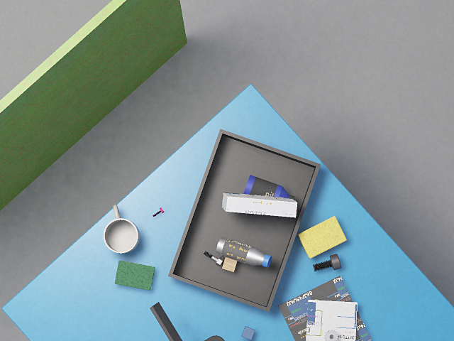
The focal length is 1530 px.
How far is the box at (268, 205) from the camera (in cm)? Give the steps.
Physical size ~ 17.4 cm
Opposite edges: (223, 201), (295, 208)
Apparent size = sqrt((295 - 223)**2 + (208 - 201)**2) = 72 px
Distance from the camera = focal length * physical size / apparent size = 1530 * 17.4 / 72 = 369.7 cm
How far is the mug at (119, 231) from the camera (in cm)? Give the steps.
Physical size ~ 8.3 cm
Opposite edges: (105, 244), (130, 221)
Apparent size = sqrt((130 - 105)**2 + (244 - 221)**2) = 34 px
Distance from the camera = focal length * physical size / apparent size = 1530 * 8.3 / 34 = 373.5 cm
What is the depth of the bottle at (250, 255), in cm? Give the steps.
Physical size ~ 13.6 cm
Opposite edges: (218, 244), (270, 262)
Apparent size = sqrt((270 - 218)**2 + (262 - 244)**2) = 55 px
Distance from the camera = focal length * physical size / apparent size = 1530 * 13.6 / 55 = 378.3 cm
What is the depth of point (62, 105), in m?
3.823
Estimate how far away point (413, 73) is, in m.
4.614
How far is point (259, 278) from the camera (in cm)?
377.5
